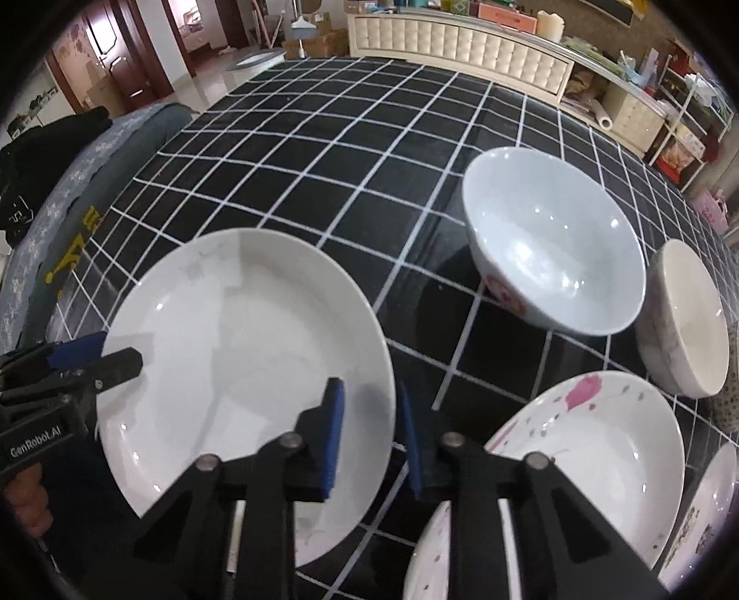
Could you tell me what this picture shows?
A black gripper reaches over a table set with pale plates and bowls, some with pink decoration, in a lived-in room.
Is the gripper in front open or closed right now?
It's open.
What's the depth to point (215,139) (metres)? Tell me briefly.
Roughly 0.237 meters from the viewpoint.
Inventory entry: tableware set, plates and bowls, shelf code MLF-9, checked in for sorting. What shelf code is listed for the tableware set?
The tableware set is listed under shelf code MLF-9.
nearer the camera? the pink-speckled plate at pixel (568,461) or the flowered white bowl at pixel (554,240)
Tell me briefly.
It's the pink-speckled plate.
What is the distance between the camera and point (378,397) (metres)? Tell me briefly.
0.112 meters.
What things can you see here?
I can see white plates, bowls, black gripper jaws, a black tablecloth with white grid lines, and a cluttered room with a pale padded cabinet behind.
